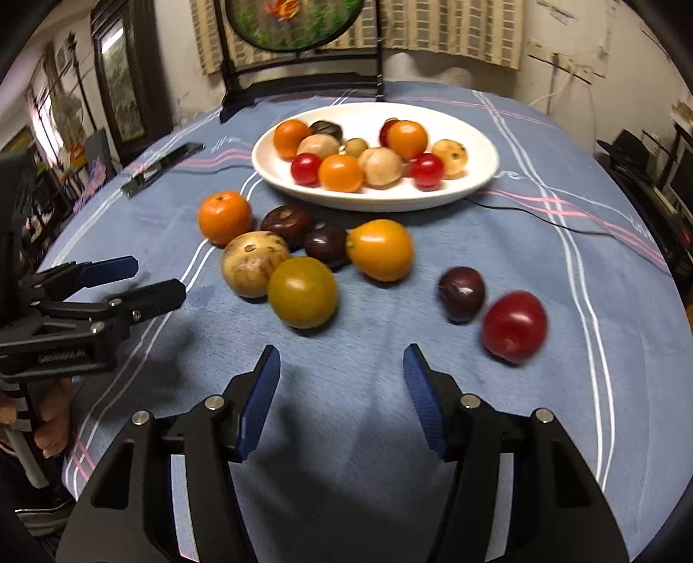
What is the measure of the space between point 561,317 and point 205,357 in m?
0.23

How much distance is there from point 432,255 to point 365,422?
0.382 ft

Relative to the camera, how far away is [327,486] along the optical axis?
0.10m

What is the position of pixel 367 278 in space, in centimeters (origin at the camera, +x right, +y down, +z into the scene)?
(1.6, -0.3, 17.0)

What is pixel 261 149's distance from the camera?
250 millimetres

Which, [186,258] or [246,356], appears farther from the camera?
[186,258]

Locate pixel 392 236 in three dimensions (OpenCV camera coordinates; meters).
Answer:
(0.028, -0.026, 0.146)

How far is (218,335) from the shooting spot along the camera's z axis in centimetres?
15.1

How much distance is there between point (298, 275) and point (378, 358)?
6.0cm

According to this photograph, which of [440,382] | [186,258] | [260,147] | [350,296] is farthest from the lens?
[260,147]

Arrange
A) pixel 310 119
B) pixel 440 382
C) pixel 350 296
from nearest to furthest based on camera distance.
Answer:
pixel 440 382, pixel 350 296, pixel 310 119

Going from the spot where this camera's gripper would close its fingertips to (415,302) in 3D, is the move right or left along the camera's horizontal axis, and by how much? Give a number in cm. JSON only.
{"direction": "right", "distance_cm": 4.2}

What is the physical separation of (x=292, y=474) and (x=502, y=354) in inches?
4.73

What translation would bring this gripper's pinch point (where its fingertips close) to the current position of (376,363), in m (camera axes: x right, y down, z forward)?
(0.016, 0.006, 0.005)

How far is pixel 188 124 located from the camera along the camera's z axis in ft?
1.52

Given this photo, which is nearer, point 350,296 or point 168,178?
point 350,296

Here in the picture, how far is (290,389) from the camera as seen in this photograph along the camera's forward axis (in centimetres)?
12.8

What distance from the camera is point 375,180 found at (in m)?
0.21

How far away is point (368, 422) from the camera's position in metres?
0.12

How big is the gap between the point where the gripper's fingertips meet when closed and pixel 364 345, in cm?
1.6

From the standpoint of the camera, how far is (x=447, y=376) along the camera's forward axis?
83mm

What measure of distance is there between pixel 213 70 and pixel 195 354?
1458 mm

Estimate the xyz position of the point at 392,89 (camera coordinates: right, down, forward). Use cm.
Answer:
(11.3, -43.9, 48.4)

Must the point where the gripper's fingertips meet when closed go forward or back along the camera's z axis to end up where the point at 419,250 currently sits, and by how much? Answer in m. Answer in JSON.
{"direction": "forward", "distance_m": 0.050}

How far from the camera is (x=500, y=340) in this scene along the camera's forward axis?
11.5 centimetres

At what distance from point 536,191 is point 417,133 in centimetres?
13.9

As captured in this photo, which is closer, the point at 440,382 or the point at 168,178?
the point at 440,382
